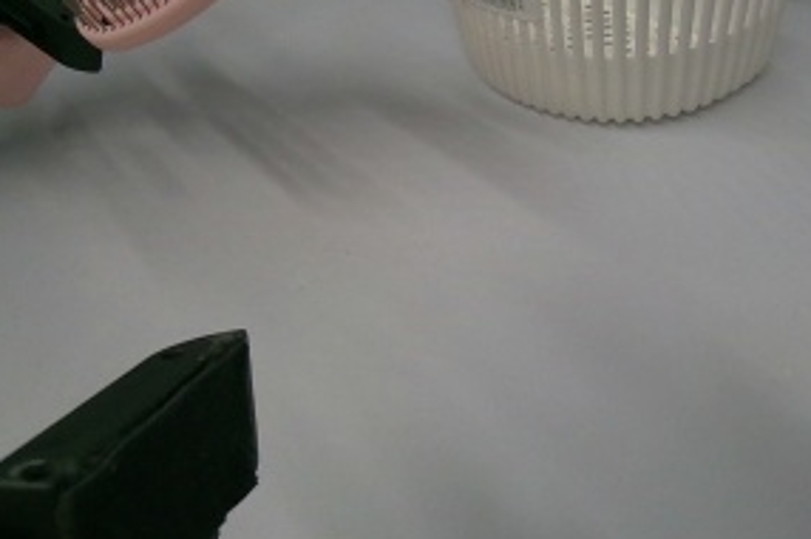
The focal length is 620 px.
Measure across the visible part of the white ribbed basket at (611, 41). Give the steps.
Real size ≈ 12.6 cm
Opposite edges: (466, 42), (772, 42)
Size in the image = 772 − 466 = 306 px
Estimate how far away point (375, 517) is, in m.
0.162
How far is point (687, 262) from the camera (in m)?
0.201
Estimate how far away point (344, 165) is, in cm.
26.6
